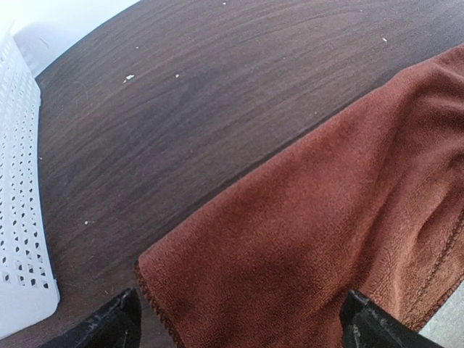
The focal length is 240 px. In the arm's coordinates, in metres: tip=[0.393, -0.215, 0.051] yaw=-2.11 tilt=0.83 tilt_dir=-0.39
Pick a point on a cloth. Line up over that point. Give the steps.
Cloth: at (355, 208)
Going straight down, the gripper lands at: (250, 300)
Error right in the picture ~ 0.059 m
Error up in the picture ~ 0.047 m
Picture right, in the arm's axes = (cos(yaw), sin(yaw)) = (cos(-2.11), sin(-2.11)) = (-0.513, -0.858)
Picture up, in the arm's axes = (-sin(yaw), cos(yaw)) = (0.858, -0.513)
Move = error right * picture right + error up * picture up = 0.059 * (-0.513, -0.858) + 0.047 * (0.858, -0.513) = (0.010, -0.075) m
Target = tip + move = (0.393, -0.215) + (0.010, -0.075) = (0.403, -0.290) m
Distance to move = sqrt(0.010**2 + (-0.075)**2) = 0.076 m
Lined up before the move (within 0.02 m)? 0.076 >= 0.02, so no
